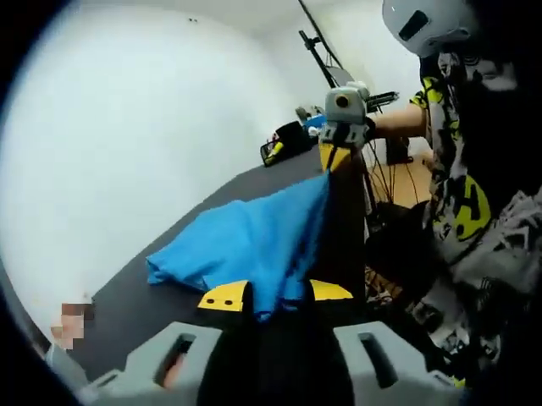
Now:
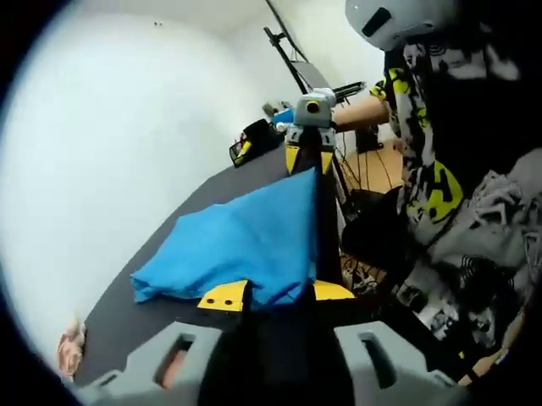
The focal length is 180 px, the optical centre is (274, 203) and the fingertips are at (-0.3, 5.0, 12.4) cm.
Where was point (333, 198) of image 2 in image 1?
[358, 206]
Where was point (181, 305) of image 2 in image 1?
[190, 293]
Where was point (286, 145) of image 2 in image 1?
[320, 143]
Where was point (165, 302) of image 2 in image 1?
[175, 287]
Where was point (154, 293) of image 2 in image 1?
[166, 278]
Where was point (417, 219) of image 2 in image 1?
[442, 235]
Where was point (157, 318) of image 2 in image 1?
[166, 302]
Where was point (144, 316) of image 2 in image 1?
[153, 298]
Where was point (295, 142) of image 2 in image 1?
[329, 140]
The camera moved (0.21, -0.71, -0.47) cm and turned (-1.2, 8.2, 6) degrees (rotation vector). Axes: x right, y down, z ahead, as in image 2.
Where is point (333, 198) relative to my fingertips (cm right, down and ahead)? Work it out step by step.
Same point in image 1: (358, 206)
Lens distortion: small
Without the rotation = (358, 206) rotated by (1.2, -8.2, -6) degrees = (328, 195)
Disparity in x = 328 - 333 = -5 px, too small to triangulate
Estimated depth ≈ 24.4 cm
Right of the camera ≈ 8.3 cm
Down from the camera ≈ -0.7 cm
Offset = (right, down, depth) - fingertips = (8.3, -0.7, 24.4) - (-0.3, 5.0, 12.4) = (8.6, -5.7, 12.0) cm
Between the fingers? no
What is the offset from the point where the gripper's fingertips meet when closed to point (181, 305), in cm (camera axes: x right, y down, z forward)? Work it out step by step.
Same point in image 1: (190, 293)
Lens distortion: too large to triangulate
Estimated depth ≈ 16.5 cm
Right of the camera ≈ -11.0 cm
Down from the camera ≈ 12.1 cm
Offset = (right, down, depth) - fingertips = (-11.0, 12.1, 16.5) - (-0.3, 5.0, 12.4) = (-10.7, 7.1, 4.1) cm
Between the fingers? no
